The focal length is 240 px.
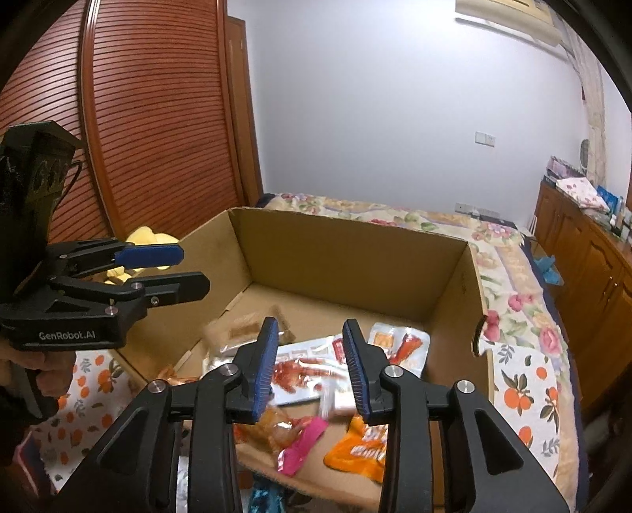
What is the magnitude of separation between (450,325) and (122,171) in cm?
94.9

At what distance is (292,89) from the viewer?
166.2cm

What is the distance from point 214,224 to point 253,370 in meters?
0.259

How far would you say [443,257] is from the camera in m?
0.232

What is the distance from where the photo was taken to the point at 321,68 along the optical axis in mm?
1480

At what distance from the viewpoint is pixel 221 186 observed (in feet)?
3.642

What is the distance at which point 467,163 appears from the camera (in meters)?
1.497

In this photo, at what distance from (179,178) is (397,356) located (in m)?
0.991

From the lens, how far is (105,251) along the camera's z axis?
13.9cm

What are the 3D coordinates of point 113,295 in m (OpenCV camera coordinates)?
(-0.103, 0.018, 0.096)

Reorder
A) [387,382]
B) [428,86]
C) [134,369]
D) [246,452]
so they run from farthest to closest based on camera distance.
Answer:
[428,86], [134,369], [246,452], [387,382]

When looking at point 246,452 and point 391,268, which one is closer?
point 246,452

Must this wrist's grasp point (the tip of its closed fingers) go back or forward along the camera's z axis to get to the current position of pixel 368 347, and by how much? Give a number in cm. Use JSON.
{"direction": "back", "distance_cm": 3.3}

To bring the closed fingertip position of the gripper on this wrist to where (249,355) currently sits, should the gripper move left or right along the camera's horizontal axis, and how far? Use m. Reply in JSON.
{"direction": "left", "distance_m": 0.025}

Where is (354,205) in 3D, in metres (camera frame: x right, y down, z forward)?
(0.250, -0.315, 1.310)

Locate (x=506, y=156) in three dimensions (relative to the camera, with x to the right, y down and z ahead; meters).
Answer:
(1.541, -0.822, 1.302)

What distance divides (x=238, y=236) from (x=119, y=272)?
1.470 feet

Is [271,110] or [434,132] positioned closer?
[434,132]

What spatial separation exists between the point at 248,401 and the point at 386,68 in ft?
6.660

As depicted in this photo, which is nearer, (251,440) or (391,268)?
(251,440)

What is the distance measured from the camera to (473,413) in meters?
0.051

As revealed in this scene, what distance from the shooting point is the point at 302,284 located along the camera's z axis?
337mm

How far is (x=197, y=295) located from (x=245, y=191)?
1228 mm

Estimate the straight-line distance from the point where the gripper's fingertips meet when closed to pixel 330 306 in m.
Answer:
0.203

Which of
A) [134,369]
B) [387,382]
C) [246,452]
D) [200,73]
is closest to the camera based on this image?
[387,382]

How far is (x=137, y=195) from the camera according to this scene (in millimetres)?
693

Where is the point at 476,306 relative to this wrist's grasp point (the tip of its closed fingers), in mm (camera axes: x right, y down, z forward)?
(126, -2, 22)
